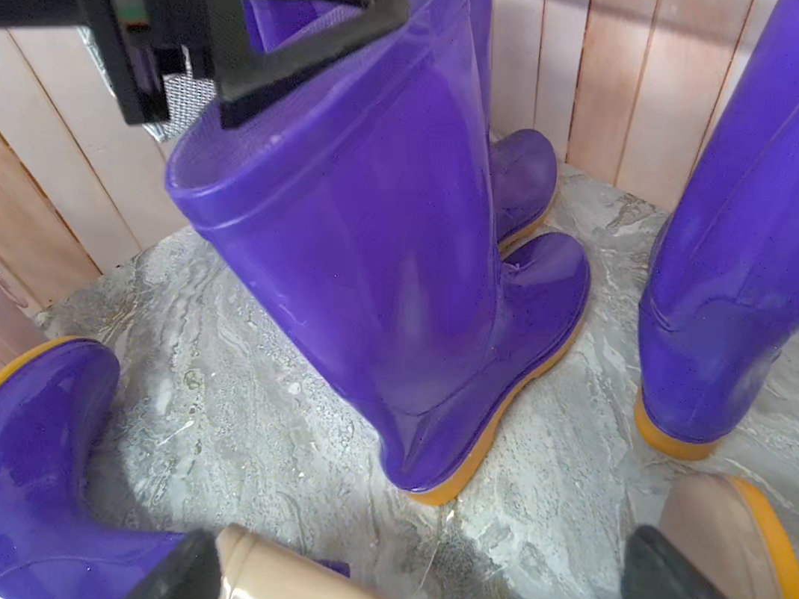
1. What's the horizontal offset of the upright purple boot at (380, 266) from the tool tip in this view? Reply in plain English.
The left/right displacement of the upright purple boot at (380, 266) relative to the tool tip is 0.8 in to the left.
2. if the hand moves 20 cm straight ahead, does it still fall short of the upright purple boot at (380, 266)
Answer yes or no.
no
